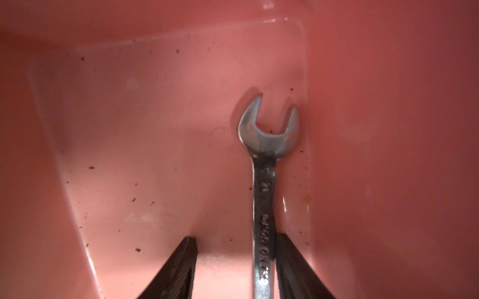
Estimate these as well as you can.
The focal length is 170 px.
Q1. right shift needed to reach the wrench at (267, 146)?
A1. Yes.

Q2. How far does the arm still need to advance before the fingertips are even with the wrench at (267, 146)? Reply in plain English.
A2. In the pointing direction, the distance still to close between the jaws and the wrench at (267, 146) is 0.006 metres.

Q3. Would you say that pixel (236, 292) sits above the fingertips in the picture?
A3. No.

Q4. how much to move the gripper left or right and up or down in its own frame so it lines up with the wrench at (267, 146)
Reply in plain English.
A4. The in-plane displacement from the gripper axis to the wrench at (267, 146) amounts to 0.013 metres right and 0.053 metres up.

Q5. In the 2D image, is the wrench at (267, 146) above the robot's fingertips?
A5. Yes.

